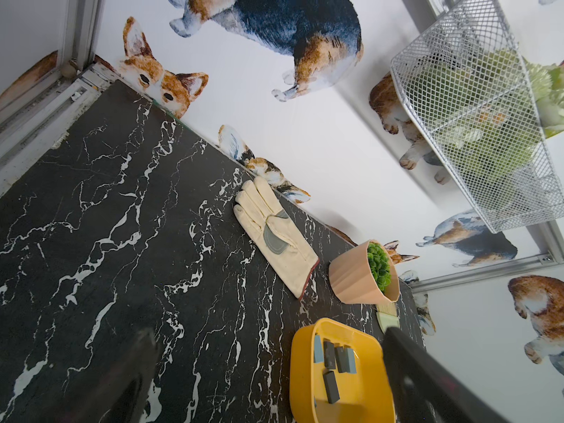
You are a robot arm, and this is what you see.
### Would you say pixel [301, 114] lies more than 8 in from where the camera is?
Yes

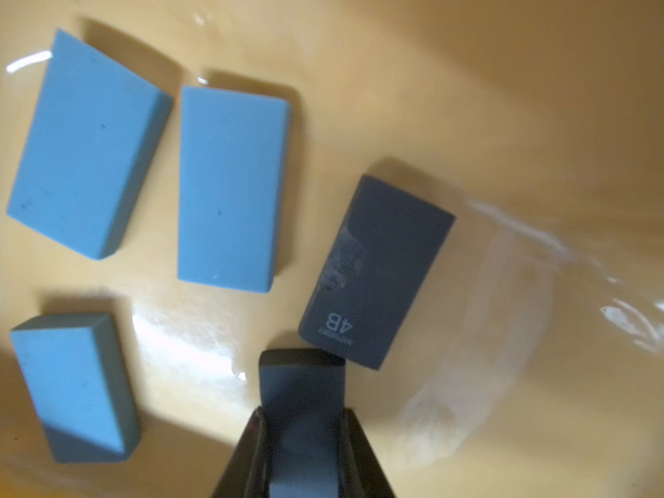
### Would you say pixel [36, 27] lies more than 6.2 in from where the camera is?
No

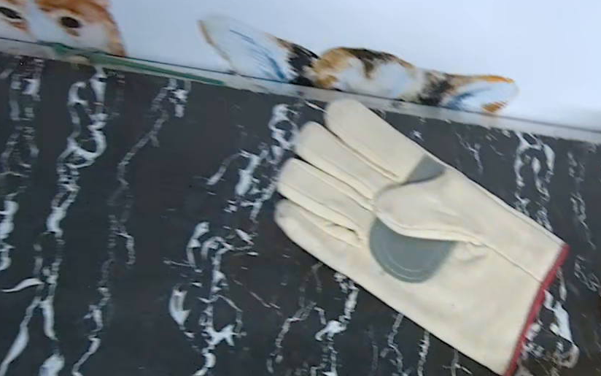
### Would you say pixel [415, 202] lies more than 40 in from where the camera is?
No

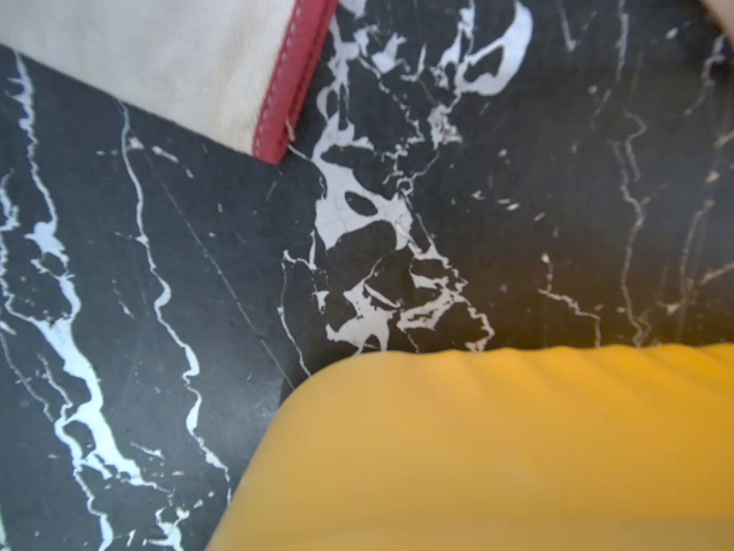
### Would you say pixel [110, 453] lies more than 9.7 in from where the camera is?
No

